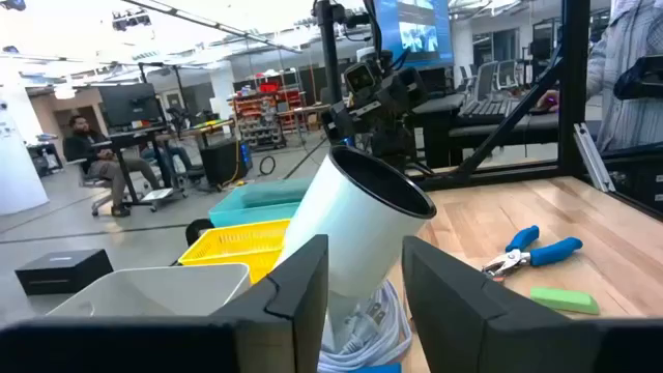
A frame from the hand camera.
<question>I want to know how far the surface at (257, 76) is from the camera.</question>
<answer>495.2 centimeters.</answer>
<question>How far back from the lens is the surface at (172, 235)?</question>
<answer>286.2 centimeters.</answer>
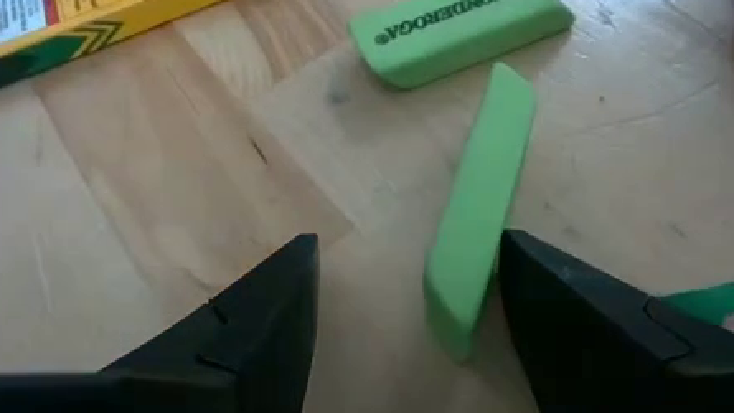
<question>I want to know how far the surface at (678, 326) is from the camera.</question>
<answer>6.9 centimeters.</answer>
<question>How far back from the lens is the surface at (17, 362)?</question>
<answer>11.1 centimeters.</answer>
